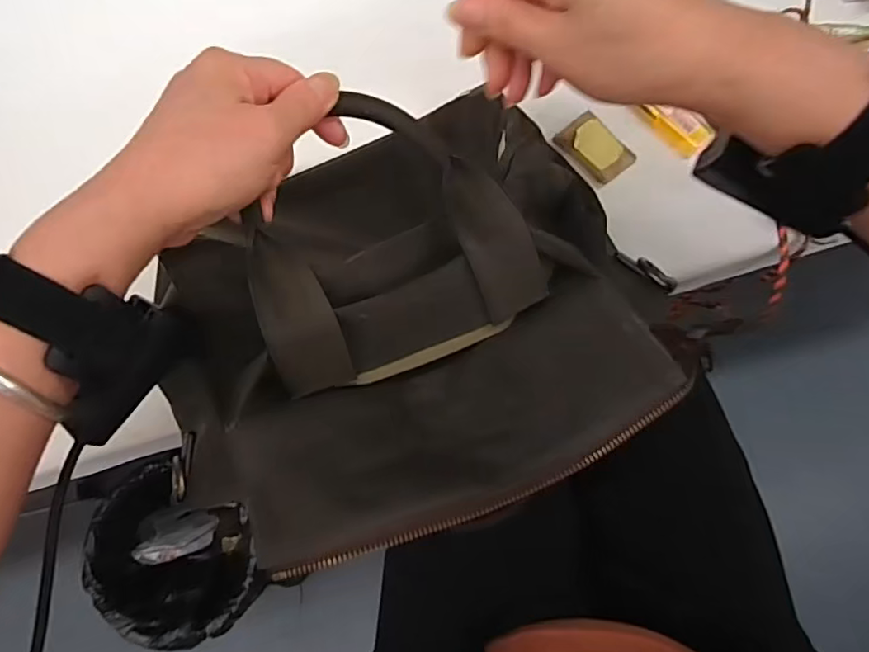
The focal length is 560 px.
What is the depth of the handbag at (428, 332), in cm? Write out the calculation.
Edge pixels: (178, 496), (599, 199)
Physical size ≈ 26.8 cm
Apparent size = √((599 − 178)² + (496 − 199)²) = 515 px
Depth = focal length × physical size ÷ apparent size = 560 × 26.8 ÷ 515 = 29.1 cm
